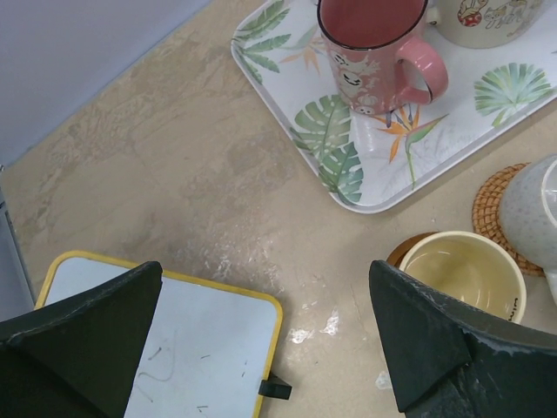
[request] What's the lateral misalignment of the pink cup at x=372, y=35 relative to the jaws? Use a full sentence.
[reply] I need to move sideways to line up with the pink cup at x=372, y=35, and the move is 9.5 centimeters right.
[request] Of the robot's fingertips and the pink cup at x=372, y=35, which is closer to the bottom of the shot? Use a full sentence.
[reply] The robot's fingertips are closer to the bottom edge than the pink cup at x=372, y=35.
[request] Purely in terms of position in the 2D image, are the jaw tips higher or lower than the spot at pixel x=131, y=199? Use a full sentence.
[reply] The jaw tips are lower in the 2D image.
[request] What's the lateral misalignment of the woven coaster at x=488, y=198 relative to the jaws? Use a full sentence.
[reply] I need to move sideways to line up with the woven coaster at x=488, y=198, and the move is 20.9 centimeters right.
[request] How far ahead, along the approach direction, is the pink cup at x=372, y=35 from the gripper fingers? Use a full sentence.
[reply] The forward distance from the fingertips along the gripper's pointing direction to the pink cup at x=372, y=35 is 25.9 centimeters.
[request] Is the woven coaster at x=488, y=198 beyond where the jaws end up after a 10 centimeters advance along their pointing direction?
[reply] Yep
